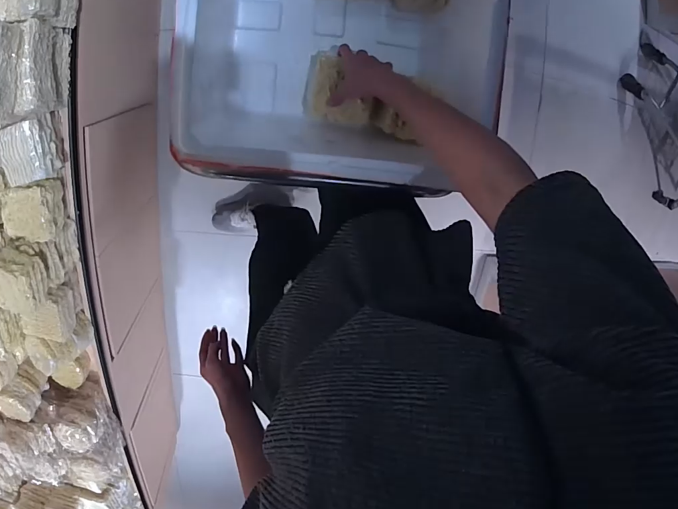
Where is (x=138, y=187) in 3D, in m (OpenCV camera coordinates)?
(-0.609, -0.200, 1.136)

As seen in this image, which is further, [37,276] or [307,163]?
[37,276]

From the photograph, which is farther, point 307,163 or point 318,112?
point 318,112

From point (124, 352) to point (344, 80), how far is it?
1.036m

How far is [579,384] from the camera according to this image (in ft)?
0.665

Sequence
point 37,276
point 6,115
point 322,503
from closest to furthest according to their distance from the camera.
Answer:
point 322,503 → point 6,115 → point 37,276

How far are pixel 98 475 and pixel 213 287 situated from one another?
898mm

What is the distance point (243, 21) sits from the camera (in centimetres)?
66.7

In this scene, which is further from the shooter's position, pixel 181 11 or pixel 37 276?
pixel 37 276

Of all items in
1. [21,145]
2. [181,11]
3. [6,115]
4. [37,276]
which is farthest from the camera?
[37,276]

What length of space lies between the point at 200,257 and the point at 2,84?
1.169 metres

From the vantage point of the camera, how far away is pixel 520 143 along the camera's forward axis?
5.204 ft

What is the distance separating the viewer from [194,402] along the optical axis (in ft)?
6.583

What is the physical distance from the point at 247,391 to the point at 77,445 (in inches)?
23.78

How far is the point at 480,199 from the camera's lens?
1.427 feet

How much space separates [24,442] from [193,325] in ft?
3.361

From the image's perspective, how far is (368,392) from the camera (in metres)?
0.328

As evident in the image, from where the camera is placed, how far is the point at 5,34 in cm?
40.7

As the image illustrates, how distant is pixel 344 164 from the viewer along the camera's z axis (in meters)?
0.529

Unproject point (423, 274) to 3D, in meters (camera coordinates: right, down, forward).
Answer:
(0.101, 0.025, 0.485)

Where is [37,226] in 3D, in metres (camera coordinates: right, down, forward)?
(-0.579, -0.046, 0.639)

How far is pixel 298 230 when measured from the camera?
1.268m

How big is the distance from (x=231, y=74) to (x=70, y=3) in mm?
366
